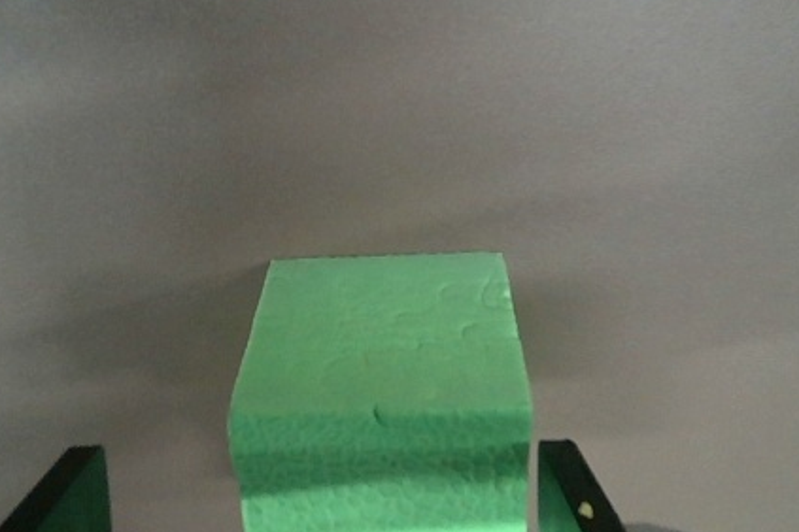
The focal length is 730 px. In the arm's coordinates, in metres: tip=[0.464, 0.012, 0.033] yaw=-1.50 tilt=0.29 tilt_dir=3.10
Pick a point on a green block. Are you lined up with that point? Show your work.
Green block: at (388, 485)
Where the gripper would land: (324, 451)
Offset right in the image ~ 0.014 m
Offset up in the image ~ 0.011 m, after correcting for the viewing angle (in raw pixels, the point is below the landing spot)
Image right, in the arm's axes = (cos(yaw), sin(yaw)) = (cos(-1.50), sin(-1.50)) = (0.071, -0.997)
Image up, in the arm's axes = (-sin(yaw), cos(yaw)) = (0.997, 0.071)
Move = offset right * image right + offset up * image up = 0.014 * (0.071, -0.997) + 0.011 * (0.997, 0.071) = (0.012, -0.013) m
Goal = tip + move = (0.464, 0.012) + (0.012, -0.013) = (0.476, -0.001) m
Length of the move = sqrt(0.012**2 + (-0.013)**2) = 0.018 m
Lined up (within 0.02 m)? 0.018 < 0.02, so yes
